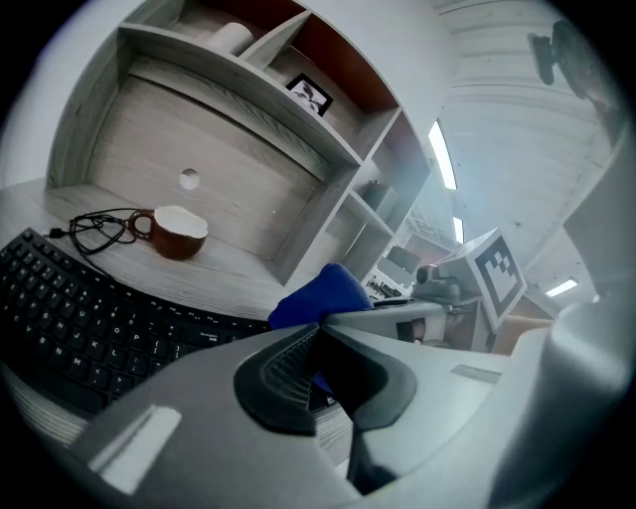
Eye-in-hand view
(1) Of the cloth @ (320,291) and the spot at pixel (358,197), which lies nearer to the camera?
Solution: cloth @ (320,291)
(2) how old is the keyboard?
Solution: can't tell from the photo
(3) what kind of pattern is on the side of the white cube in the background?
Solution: a black and white square marker
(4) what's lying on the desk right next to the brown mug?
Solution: a coiled black cable
(5) Is the spot at pixel (401,325) out past 20cm from the camera? Return a boolean.
Solution: False
